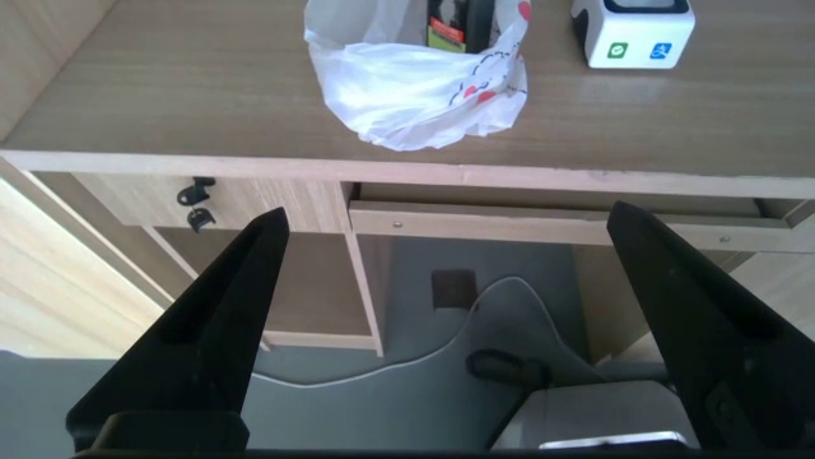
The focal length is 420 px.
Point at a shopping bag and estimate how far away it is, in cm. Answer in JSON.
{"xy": [420, 77], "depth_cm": 34.2}
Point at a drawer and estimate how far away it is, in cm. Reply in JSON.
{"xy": [559, 219], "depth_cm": 47.4}
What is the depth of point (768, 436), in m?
0.073
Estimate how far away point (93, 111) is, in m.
0.428
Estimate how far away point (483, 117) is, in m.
0.382
